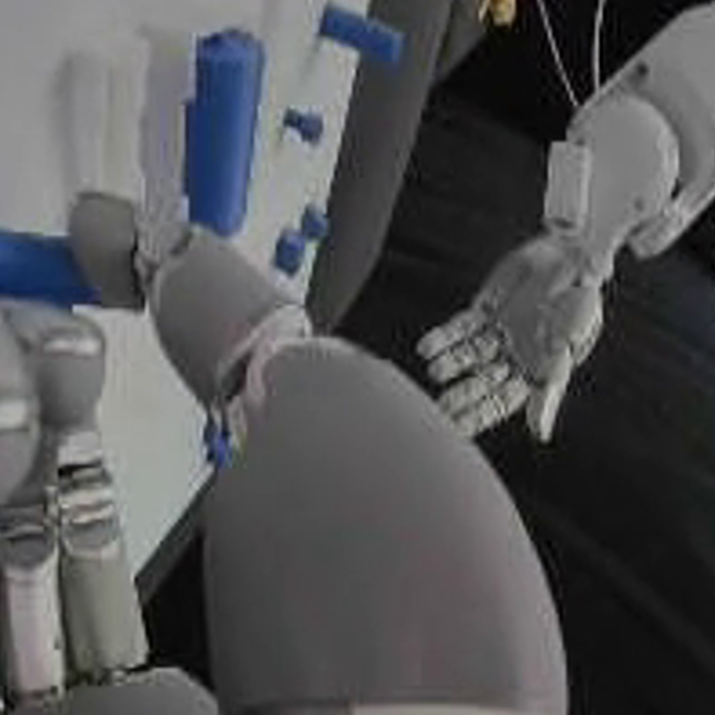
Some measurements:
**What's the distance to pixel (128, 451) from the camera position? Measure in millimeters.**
About 240 mm from the camera.

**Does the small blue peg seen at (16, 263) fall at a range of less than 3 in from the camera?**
no

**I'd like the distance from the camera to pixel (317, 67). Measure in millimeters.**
It's about 275 mm away.

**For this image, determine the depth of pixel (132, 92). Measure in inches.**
Its depth is about 5.5 in.

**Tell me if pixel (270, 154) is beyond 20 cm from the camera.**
yes

